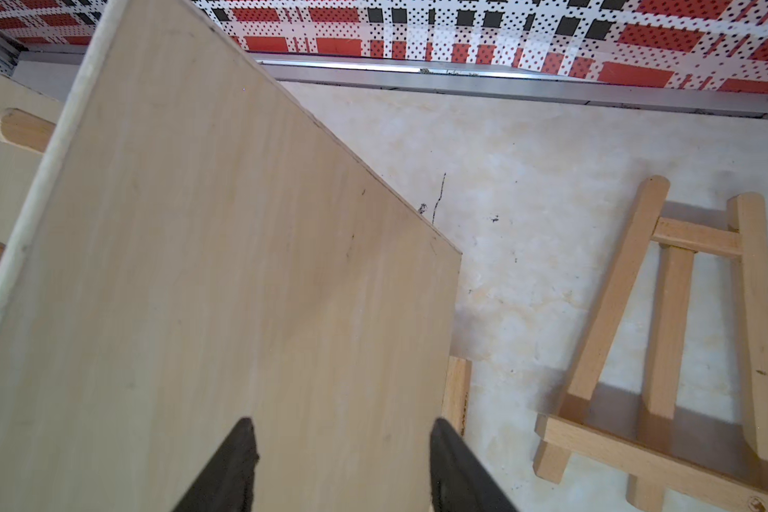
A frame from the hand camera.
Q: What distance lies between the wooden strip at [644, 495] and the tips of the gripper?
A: ~350 millimetres
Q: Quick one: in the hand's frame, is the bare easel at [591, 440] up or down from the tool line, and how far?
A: 167 millimetres down
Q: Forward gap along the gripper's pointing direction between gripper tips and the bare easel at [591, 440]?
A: ~123 millimetres
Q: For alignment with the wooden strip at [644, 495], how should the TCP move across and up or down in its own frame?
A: 253 millimetres to the right, then 215 millimetres down
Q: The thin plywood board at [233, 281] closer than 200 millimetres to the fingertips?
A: yes
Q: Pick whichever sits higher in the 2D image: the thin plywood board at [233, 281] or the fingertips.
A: the thin plywood board at [233, 281]
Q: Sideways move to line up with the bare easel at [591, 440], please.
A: 202 millimetres to the right
